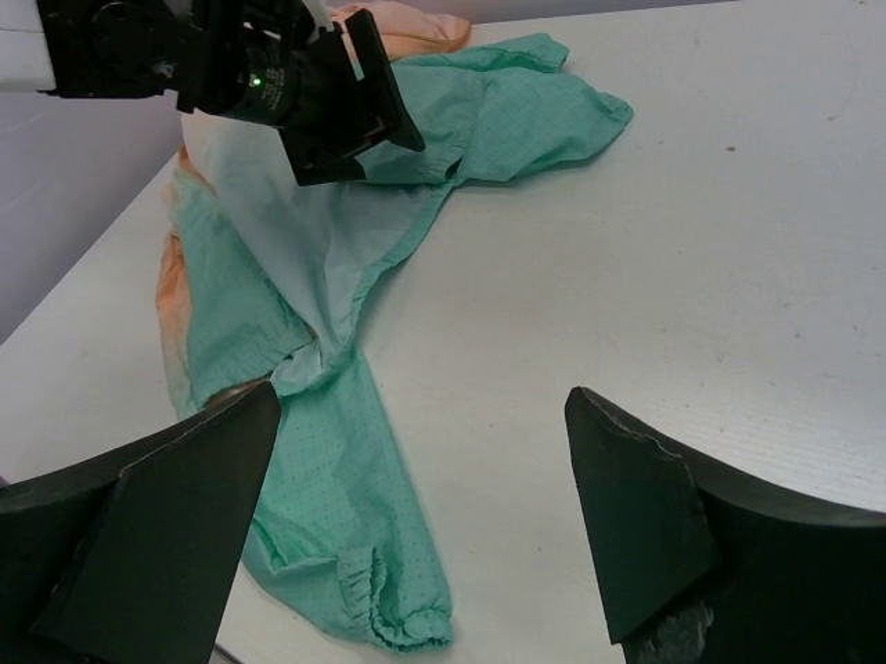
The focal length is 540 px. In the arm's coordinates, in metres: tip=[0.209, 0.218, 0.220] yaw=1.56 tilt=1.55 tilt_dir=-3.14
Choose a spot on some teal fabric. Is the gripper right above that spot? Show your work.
Teal fabric: at (284, 259)
Going straight down, the gripper lands at: (557, 580)
Error right in the image ≈ -0.206 m
Error up in the image ≈ 0.279 m
Image right, in the arm's axes = (cos(yaw), sin(yaw)) = (cos(1.56), sin(1.56)) = (0.011, 1.000)
Image up, in the arm's axes = (-sin(yaw), cos(yaw)) = (-1.000, 0.011)
Move = error right * image right + error up * image up = -0.206 * (0.011, 1.000) + 0.279 * (-1.000, 0.011) = (-0.281, -0.203) m
Goal = tip + move = (0.209, 0.218) + (-0.281, -0.203) = (-0.072, 0.015) m
Distance to move = sqrt((-0.281)^2 + (-0.203)^2) = 0.347 m
Lined up (within 0.02 m)? 0.347 >= 0.02, so no
